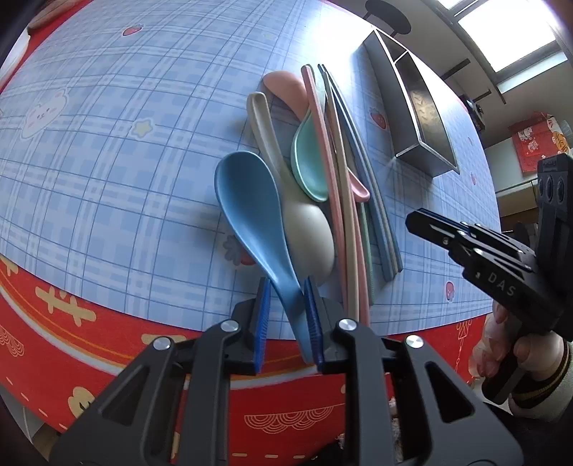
[request] nearer the camera? the spot at (458, 214) or the blue spoon @ (250, 211)
[reply] blue spoon @ (250, 211)
[request] The spot at (312, 222) and the spot at (406, 211): which of them is farther from the lens?
[reply] spot at (406, 211)
[request] What distance is the spot at (254, 172) from the camera at? In millimetres, please. Number only.
[reply] 130
[request] Report the depth value at the spot at (258, 378). In millimetres, please. Number only.
[reply] 126
[request] How far into the scene is the spot at (421, 315), counting from the camera? In millimetres, please. Number only.
[reply] 194
[request] Let me know the depth of the spot at (304, 56). In millimetres, please. Number only.
[reply] 202
[request] How far are the blue spoon @ (250, 211) and the spot at (254, 172) from each other? In millimetres, please. Number only.
[reply] 24
